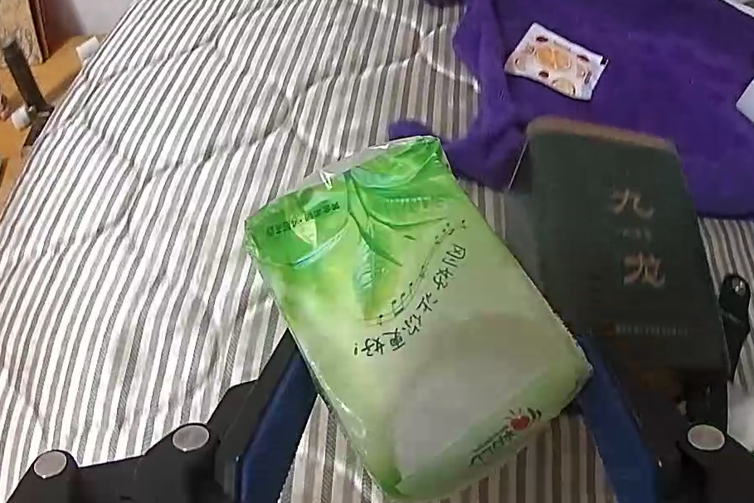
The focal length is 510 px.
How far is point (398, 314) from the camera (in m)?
0.10
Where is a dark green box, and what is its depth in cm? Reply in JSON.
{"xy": [631, 246], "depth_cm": 19.1}
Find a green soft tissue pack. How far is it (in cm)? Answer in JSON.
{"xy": [406, 295], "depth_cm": 10.5}
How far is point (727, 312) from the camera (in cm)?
25.3
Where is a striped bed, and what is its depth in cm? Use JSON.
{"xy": [139, 229], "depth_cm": 23.4}
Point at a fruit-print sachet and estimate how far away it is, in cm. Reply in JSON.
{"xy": [554, 61], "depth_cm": 34.3}
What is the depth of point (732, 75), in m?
0.39
